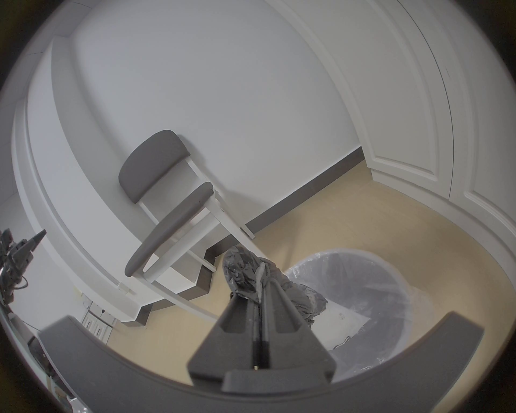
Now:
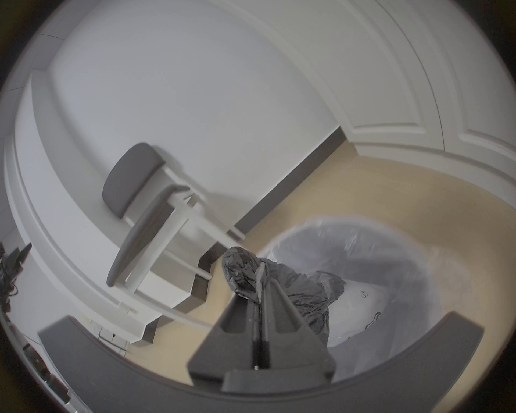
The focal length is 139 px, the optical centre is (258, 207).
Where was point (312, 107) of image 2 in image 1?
[338, 125]
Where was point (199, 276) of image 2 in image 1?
[205, 267]
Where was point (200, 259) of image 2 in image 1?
[206, 251]
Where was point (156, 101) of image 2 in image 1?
[187, 90]
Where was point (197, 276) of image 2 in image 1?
[203, 267]
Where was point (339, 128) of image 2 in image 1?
[360, 148]
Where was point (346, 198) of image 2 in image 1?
[355, 219]
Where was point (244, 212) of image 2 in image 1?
[257, 213]
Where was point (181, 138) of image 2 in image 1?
[209, 132]
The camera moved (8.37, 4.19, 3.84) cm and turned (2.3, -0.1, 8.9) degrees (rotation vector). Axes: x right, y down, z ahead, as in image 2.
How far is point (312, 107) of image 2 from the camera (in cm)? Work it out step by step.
In image 1: (338, 125)
Lens distortion: too large to triangulate
Estimated depth ≈ 62.8 cm
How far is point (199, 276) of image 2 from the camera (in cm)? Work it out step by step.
In image 1: (205, 267)
Lens distortion: too large to triangulate
Estimated depth ≈ 73.1 cm
